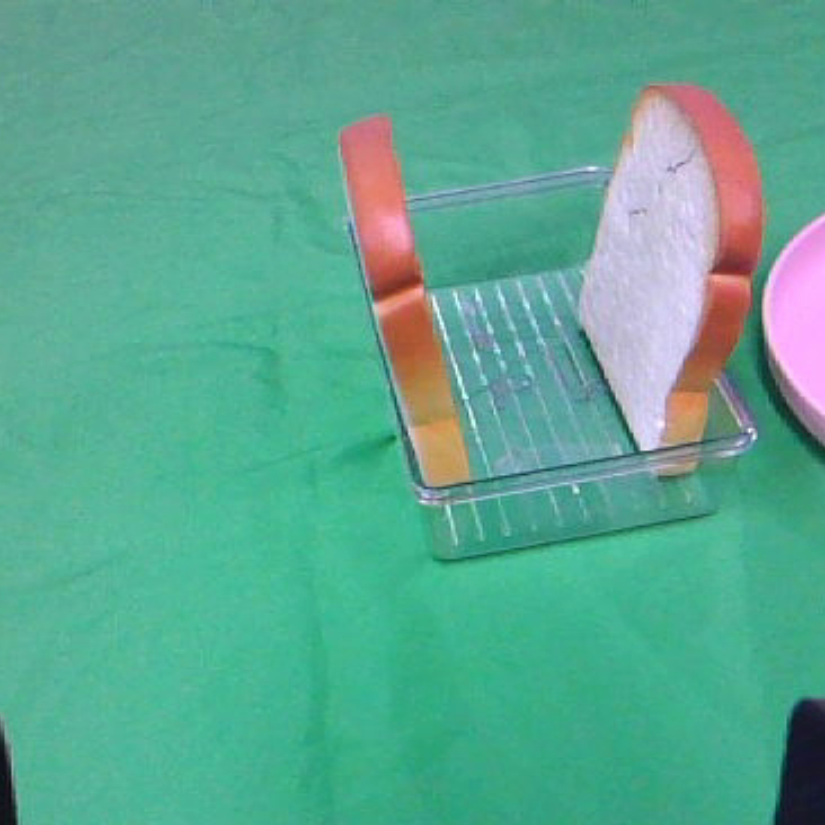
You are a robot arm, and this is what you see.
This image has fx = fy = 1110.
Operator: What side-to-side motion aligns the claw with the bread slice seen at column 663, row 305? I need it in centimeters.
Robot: right 11.1 cm
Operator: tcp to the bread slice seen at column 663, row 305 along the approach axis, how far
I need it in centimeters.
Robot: 33.2 cm
